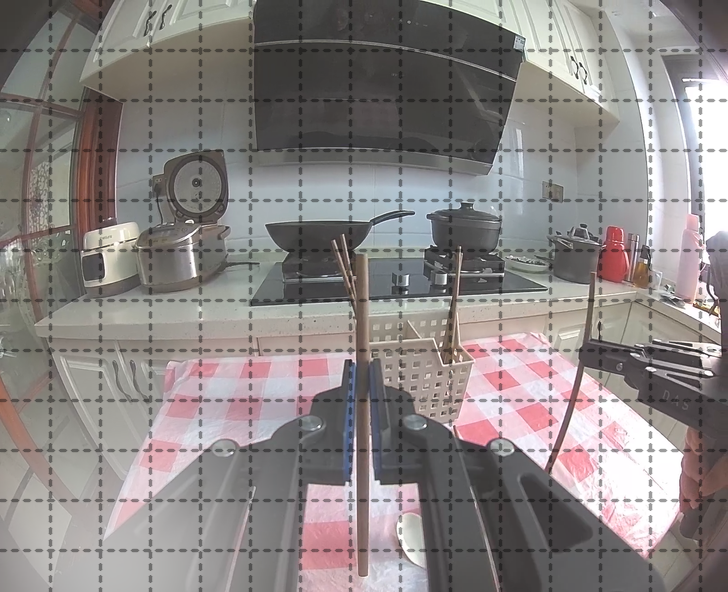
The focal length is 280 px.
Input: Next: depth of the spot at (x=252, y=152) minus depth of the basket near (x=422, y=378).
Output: 58.5 cm
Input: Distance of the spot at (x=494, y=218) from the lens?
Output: 78.5 cm
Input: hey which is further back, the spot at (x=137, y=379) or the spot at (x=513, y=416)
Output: the spot at (x=137, y=379)
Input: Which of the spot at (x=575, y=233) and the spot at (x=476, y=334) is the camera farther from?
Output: the spot at (x=575, y=233)
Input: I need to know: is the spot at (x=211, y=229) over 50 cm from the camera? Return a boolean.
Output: true
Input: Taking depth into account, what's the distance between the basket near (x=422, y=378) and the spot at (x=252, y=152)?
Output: 101.6 cm
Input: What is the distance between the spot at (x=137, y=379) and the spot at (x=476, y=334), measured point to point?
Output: 84.9 cm
